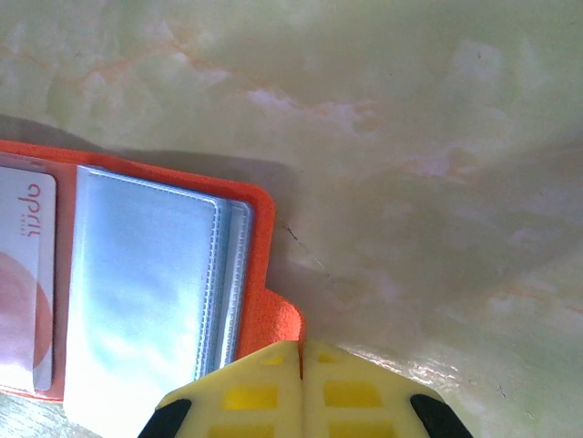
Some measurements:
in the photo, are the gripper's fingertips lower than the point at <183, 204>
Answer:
yep
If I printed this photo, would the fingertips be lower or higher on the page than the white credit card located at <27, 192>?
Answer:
lower
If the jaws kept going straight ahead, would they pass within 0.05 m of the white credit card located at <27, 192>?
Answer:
nope
